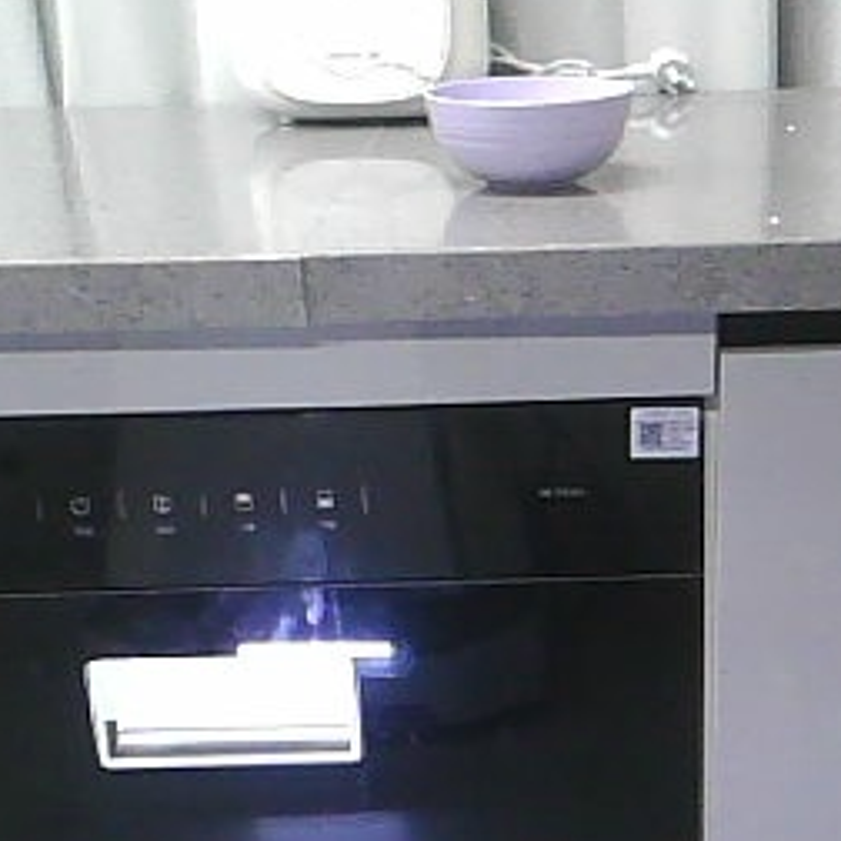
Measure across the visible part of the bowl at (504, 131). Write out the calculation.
Actual span: about 11.6 cm
Edge pixels: (435, 131), (622, 131)
Span in pixels = 622 - 435 = 187 px
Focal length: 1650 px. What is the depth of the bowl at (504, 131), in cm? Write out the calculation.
Depth = focal length * actual span / span in pixels = 1650 * 11.6 / 187 = 102.4 cm
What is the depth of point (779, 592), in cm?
100.4
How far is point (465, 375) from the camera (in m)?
0.945
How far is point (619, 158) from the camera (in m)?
1.164
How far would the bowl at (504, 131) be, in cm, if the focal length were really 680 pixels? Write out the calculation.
Depth = focal length * actual span / span in pixels = 680 * 11.6 / 187 = 42.2 cm
